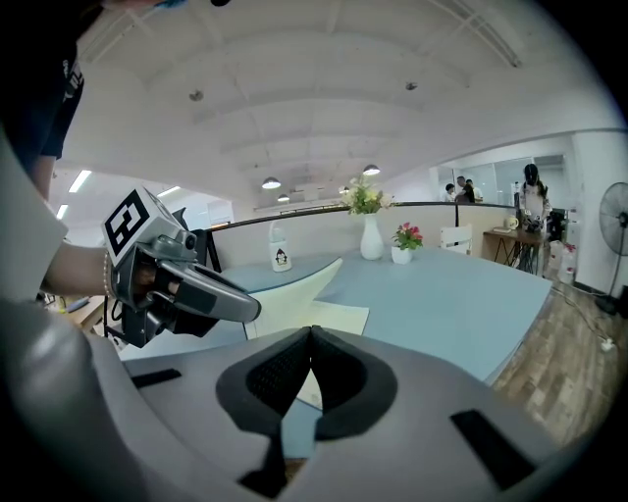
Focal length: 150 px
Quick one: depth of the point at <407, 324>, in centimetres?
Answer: approximately 22.8 cm
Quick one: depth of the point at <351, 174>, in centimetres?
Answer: approximately 536.5 cm
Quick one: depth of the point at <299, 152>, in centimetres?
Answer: approximately 396.0 cm
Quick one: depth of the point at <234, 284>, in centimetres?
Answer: approximately 16.6 cm
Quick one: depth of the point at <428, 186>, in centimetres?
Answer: approximately 330.1 cm
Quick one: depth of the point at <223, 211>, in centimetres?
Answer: approximately 441.4 cm
